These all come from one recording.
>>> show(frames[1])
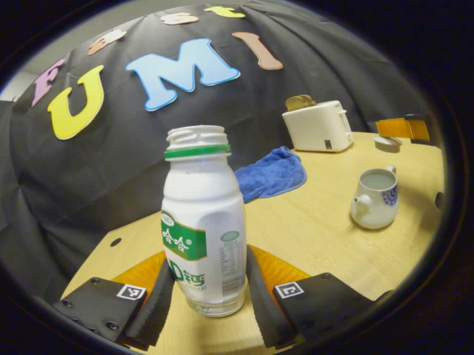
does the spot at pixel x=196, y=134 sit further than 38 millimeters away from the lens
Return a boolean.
True
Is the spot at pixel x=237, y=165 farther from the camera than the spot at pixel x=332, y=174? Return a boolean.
True
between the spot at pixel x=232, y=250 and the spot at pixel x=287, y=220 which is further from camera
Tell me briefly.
The farther one is the spot at pixel x=287, y=220.
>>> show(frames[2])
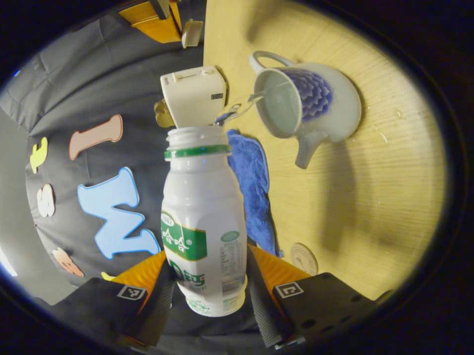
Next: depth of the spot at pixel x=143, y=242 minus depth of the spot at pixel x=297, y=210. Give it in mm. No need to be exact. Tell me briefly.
I'd say 188 millimeters.
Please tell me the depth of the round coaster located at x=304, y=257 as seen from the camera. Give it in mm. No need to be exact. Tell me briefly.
That's 258 millimeters.
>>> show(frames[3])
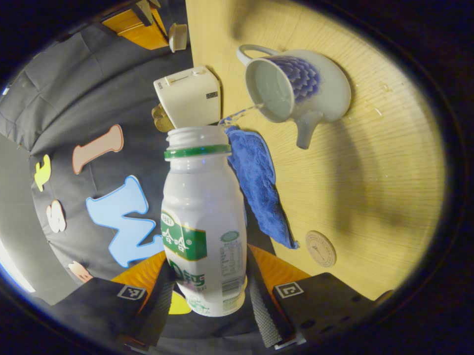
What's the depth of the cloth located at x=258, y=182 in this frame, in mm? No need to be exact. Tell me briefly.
The cloth located at x=258, y=182 sits about 406 millimeters away.
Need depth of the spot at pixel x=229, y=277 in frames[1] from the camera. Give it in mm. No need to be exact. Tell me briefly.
89 millimeters or so.
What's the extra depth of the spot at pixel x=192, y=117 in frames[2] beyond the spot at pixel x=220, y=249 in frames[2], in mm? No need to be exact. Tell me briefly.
It's 328 millimeters farther away.
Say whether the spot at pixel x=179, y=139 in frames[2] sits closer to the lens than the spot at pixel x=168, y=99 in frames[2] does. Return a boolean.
True
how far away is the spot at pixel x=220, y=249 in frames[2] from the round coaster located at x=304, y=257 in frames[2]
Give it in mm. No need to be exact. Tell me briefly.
Approximately 267 millimeters.
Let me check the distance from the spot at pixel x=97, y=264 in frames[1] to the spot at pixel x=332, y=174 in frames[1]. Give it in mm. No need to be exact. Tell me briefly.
About 760 millimeters, straight-line.
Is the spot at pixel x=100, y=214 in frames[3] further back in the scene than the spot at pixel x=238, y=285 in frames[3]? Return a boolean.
True
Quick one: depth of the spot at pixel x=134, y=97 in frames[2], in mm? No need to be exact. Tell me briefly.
Approximately 491 millimeters.
